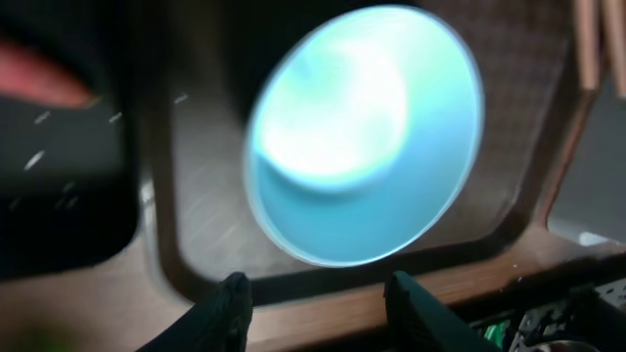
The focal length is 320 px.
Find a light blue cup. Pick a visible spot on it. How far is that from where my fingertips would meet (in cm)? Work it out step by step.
Where the fingertips would meet: pixel (312, 289), depth ≈ 9.5 cm
Light blue cup: pixel (366, 126), depth ≈ 18.8 cm
Forward = object depth - fingertip depth = 18.8 - 9.5 = 9.3 cm
Right of the fingertips ≈ 3.1 cm
Down from the fingertips ≈ -6.3 cm
Total distance = √(forward² + right² + down²) = √(9.3² + 3.1² + (-6.3)²) = 11.7 cm
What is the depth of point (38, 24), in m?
0.120
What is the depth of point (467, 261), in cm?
26.2
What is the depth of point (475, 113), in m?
0.156
